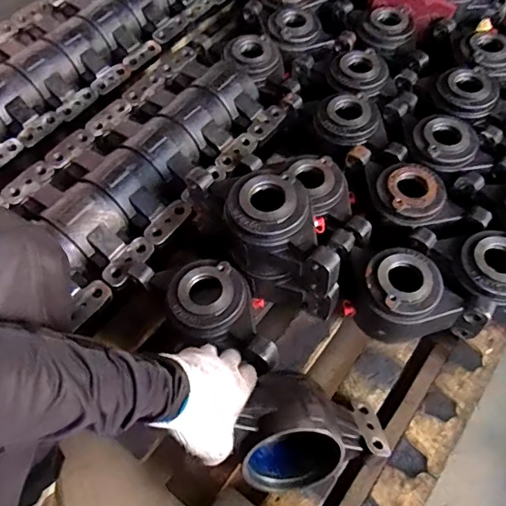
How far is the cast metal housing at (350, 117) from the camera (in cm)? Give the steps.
Edges: (313, 120), (382, 120)
True span ≈ 11.3 cm
Span in pixels = 382 − 313 = 69 px
Focal length ≈ 490 px
Distance from the camera = focal length × true span / span in pixels = 490 × 11.3 / 69 = 80.2 cm
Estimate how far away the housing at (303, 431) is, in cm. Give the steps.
Edges: (237, 450), (390, 450)
True span ≈ 17.7 cm
Span in pixels = 390 − 237 = 153 px
Distance from the camera = focal length × true span / span in pixels = 490 × 17.7 / 153 = 56.7 cm
